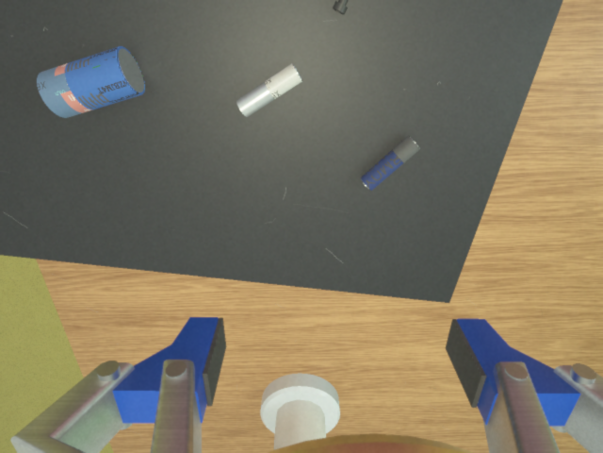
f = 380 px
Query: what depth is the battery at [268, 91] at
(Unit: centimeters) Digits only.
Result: 27.4
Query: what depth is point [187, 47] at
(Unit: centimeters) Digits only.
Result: 27.5
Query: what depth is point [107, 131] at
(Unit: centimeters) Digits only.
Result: 30.2
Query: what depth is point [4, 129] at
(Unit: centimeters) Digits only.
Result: 30.2
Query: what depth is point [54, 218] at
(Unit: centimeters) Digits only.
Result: 33.7
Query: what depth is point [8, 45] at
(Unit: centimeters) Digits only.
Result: 27.5
